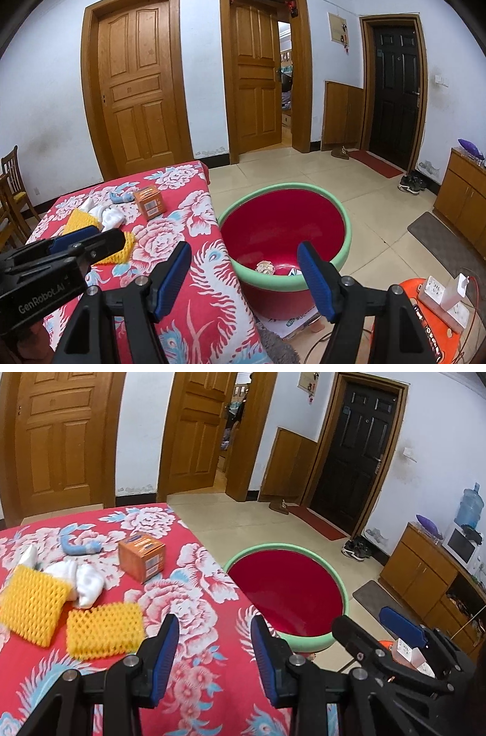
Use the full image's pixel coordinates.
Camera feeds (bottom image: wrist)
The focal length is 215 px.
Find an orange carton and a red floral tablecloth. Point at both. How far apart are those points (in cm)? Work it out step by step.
Orange carton: pixel (142, 558), depth ≈ 24.1 cm
Red floral tablecloth: pixel (206, 687), depth ≈ 17.5 cm
Gap across the image ≈ 14.3 cm
Depth gap = 24.1 - 17.5 = 6.6 cm
Straight-line distance = √(gap across the image² + depth gap²) = √(14.3² + 6.6²) = 15.7 cm
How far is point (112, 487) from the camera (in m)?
1.417
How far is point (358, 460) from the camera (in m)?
1.853
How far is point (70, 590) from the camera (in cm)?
19.0
